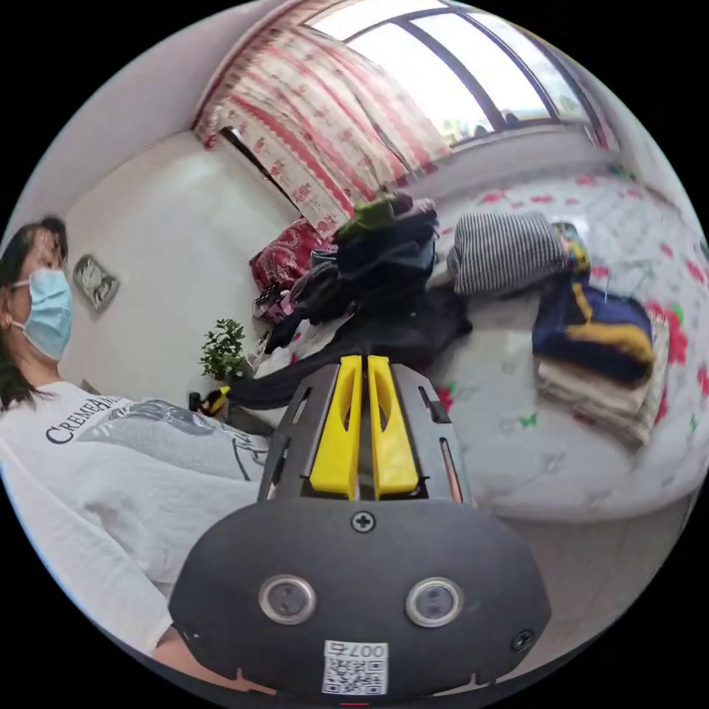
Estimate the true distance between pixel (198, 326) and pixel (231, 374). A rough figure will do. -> 679 mm
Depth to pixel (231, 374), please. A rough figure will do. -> 1054 mm
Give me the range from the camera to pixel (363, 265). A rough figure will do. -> 625 mm
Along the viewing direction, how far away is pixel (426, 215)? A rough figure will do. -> 480 mm
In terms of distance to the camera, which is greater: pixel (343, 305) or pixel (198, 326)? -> pixel (198, 326)
